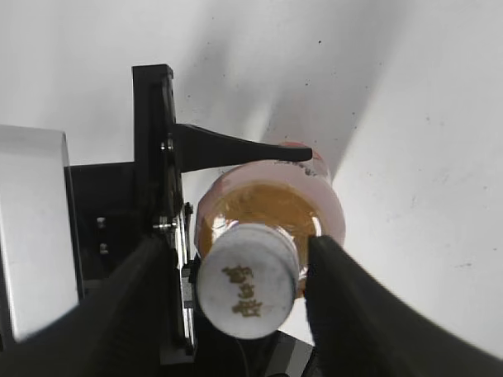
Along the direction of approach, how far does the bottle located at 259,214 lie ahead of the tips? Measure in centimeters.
2.4 cm
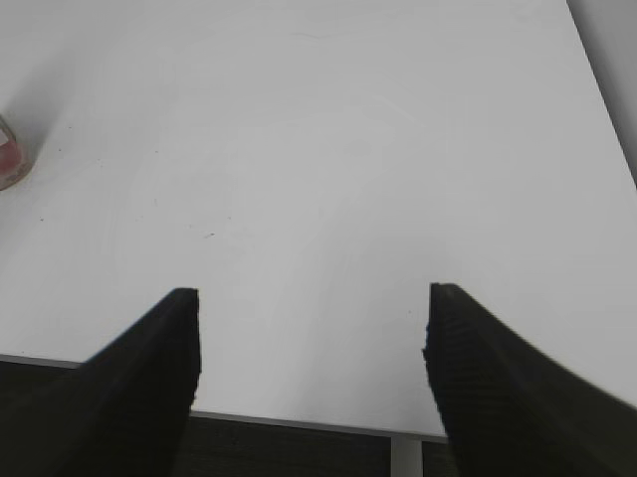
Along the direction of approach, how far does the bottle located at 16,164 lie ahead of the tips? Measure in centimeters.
28.9 cm
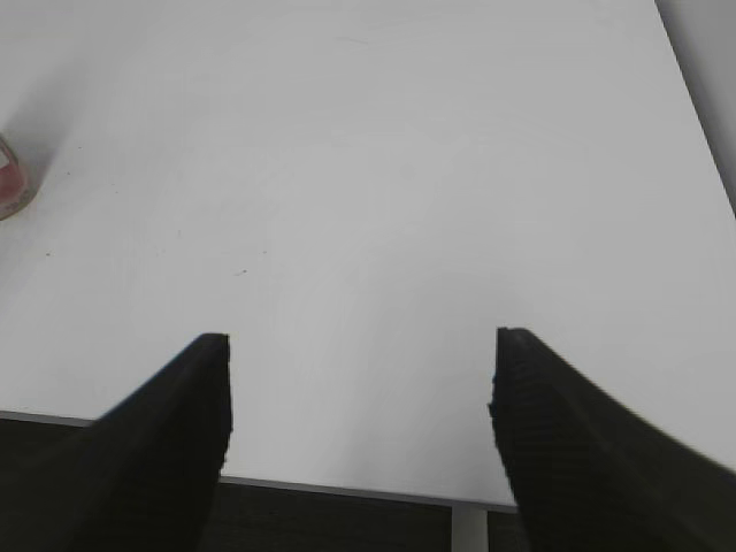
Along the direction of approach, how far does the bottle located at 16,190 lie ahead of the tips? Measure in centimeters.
28.7 cm
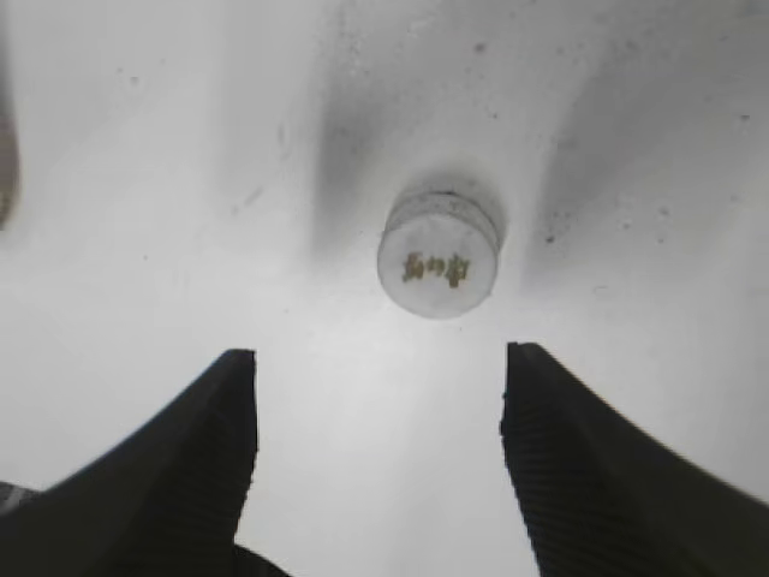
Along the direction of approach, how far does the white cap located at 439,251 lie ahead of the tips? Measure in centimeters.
2.2 cm
